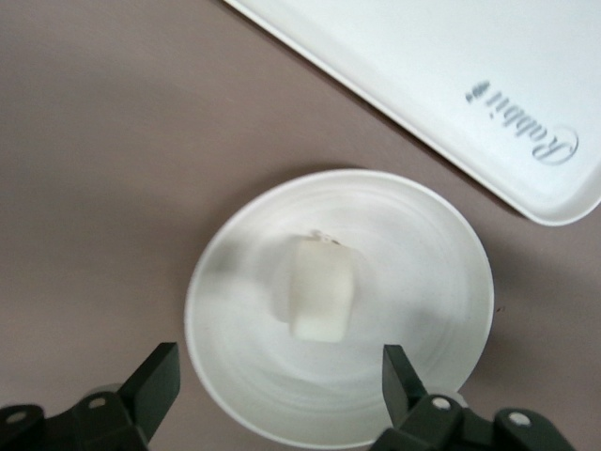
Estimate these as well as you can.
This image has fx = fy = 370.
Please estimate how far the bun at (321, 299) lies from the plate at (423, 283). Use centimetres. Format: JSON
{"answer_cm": 7.7}
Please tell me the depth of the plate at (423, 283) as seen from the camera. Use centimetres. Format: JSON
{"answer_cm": 25.6}
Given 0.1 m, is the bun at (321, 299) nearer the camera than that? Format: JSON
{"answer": false}
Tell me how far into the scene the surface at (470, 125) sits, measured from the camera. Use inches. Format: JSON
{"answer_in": 9.1}
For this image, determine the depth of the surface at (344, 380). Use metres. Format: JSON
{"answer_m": 0.272}
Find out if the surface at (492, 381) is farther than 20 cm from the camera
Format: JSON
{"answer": true}
